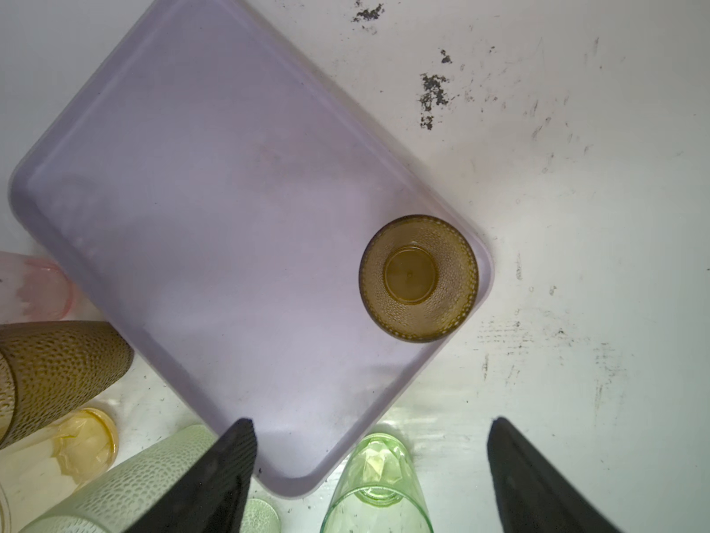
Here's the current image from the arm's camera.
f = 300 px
If the robot was trying to centre the tray at [207, 191], did its aim overshoot to the left?
Answer:
no
To extend this photo's scene beyond the dimpled translucent brown tumbler at [26, 372], continuing away from the gripper, should I add canvas on the left or right edge?
Answer:
left
Which direction, left or right, do you sweep the dimpled translucent brown tumbler at [26, 372] to get it closer to the gripper, as the camera sees it?
Answer:
right
